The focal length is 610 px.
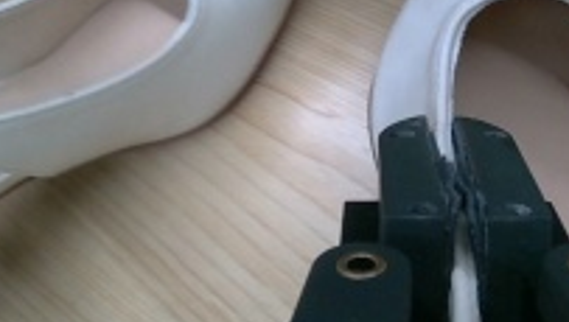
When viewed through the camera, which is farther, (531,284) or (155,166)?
(155,166)

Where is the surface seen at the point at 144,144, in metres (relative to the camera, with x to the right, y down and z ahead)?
(-0.050, -0.007, 0.237)

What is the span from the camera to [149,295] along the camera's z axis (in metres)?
0.213

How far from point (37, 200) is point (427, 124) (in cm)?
18.1

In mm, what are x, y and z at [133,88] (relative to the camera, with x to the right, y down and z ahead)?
(-43, -22, 189)

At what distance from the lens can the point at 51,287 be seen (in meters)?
0.229

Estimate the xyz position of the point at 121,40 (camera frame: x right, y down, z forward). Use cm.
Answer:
(-6.2, -4.7, 24.9)

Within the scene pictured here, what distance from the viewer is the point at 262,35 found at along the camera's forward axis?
21.1cm

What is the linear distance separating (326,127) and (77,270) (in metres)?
0.100

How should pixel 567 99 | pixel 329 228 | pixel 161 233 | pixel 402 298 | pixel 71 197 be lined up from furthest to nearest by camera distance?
pixel 71 197
pixel 161 233
pixel 329 228
pixel 567 99
pixel 402 298

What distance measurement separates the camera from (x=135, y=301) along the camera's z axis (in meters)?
0.214

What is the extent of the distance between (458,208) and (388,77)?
5.6cm

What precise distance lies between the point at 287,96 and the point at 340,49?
2.6 cm

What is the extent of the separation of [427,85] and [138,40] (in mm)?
157

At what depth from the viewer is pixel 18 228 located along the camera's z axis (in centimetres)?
24.5

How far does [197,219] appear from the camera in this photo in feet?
0.707

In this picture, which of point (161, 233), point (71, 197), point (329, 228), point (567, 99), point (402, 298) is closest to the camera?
point (402, 298)

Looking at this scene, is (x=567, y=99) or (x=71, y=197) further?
(x=71, y=197)

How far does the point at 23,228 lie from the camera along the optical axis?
9.61 inches

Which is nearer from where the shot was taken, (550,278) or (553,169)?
(550,278)

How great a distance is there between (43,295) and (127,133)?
0.228ft

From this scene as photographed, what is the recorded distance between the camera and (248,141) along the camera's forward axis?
21.9 cm

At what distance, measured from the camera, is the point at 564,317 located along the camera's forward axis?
0.062 m
